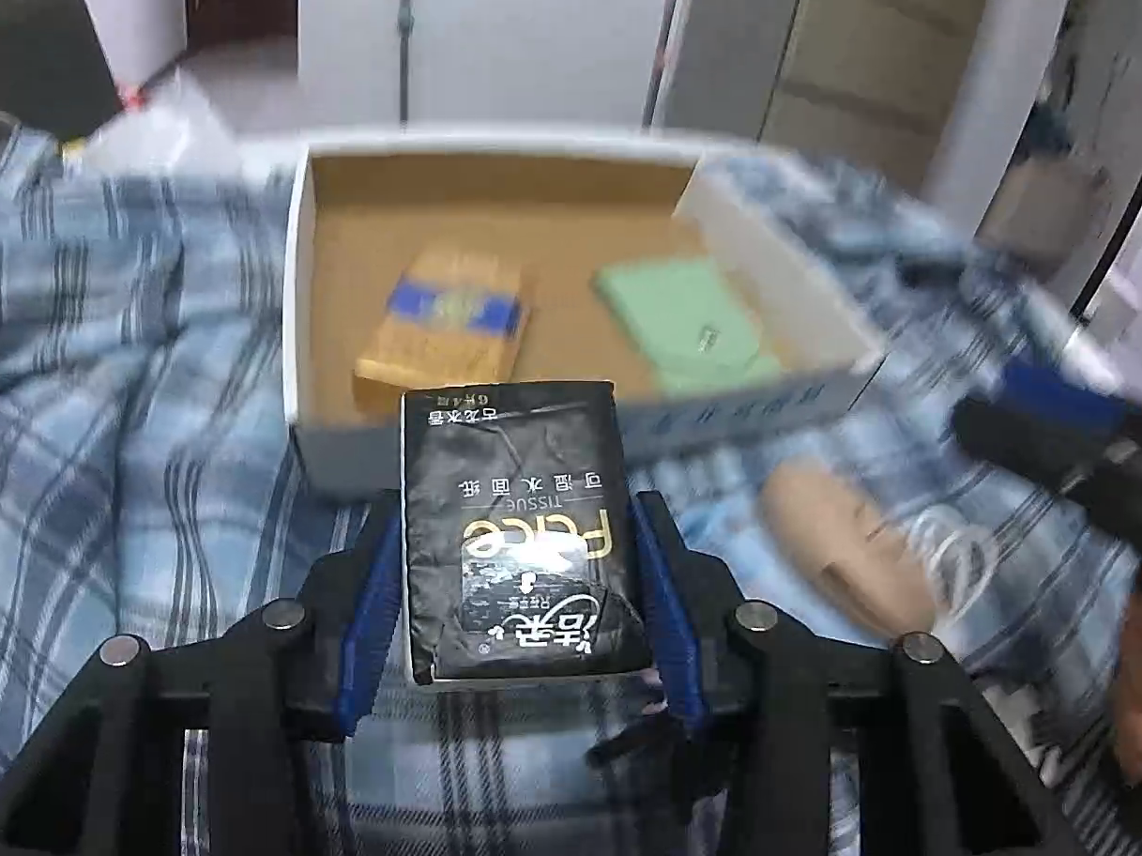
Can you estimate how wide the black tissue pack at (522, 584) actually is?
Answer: Roughly 4.4 cm.
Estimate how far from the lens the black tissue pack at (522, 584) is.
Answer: Roughly 10.2 cm.
